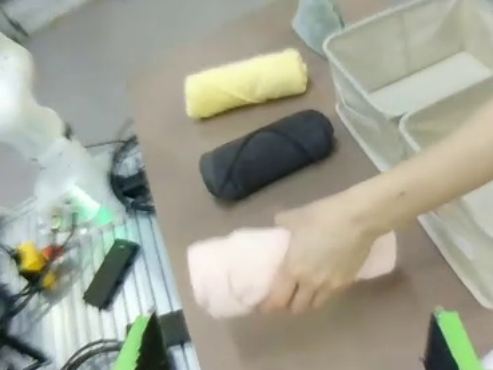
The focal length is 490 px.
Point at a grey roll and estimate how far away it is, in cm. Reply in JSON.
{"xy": [294, 142], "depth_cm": 71.5}
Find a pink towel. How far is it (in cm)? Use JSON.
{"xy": [233, 267], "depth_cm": 48.6}
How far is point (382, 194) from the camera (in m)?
0.44
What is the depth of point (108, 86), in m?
2.80
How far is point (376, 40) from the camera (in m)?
0.75
